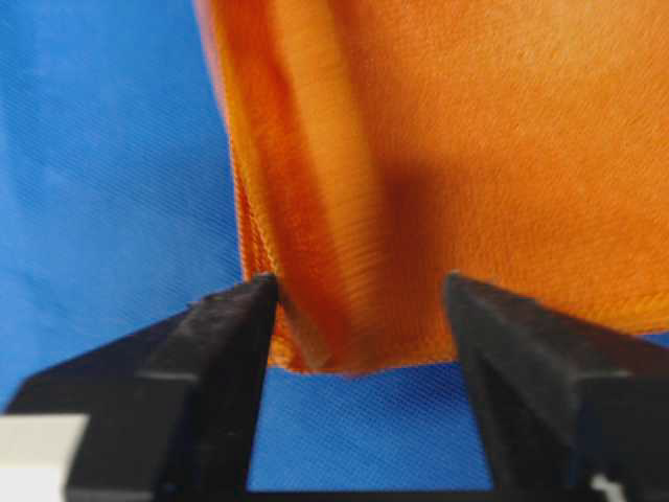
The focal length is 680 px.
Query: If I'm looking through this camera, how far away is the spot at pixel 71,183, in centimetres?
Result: Roughly 22.6 cm
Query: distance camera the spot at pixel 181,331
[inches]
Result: Roughly 4.2 in
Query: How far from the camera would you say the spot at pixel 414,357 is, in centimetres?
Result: Roughly 18.2 cm
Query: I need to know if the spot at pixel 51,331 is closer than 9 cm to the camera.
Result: No
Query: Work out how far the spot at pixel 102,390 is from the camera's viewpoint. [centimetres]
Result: Roughly 8.3 cm
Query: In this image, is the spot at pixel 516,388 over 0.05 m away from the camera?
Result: Yes
